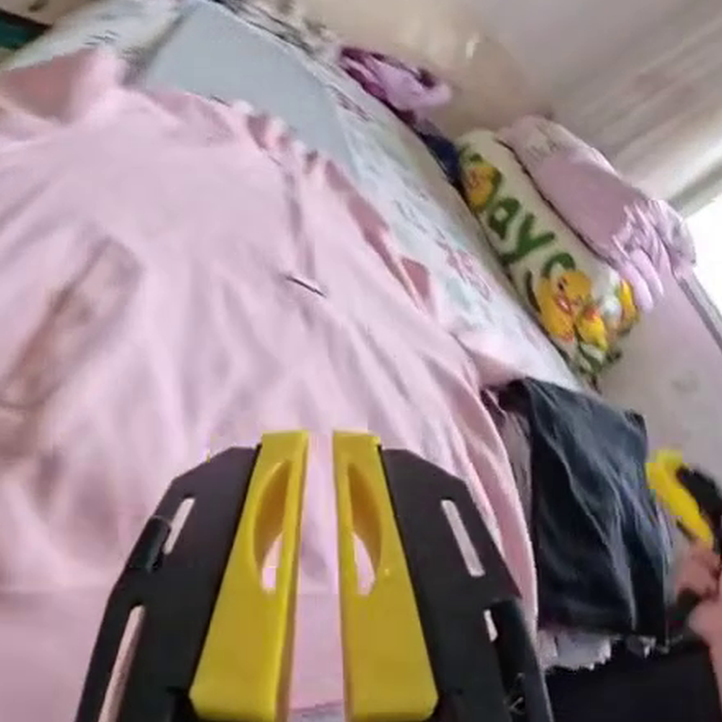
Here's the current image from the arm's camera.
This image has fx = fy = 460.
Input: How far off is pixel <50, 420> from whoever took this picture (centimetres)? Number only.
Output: 21.7
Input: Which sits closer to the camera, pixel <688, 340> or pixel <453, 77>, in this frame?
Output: pixel <688, 340>
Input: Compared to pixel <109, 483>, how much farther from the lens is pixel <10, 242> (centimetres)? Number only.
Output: 4.2
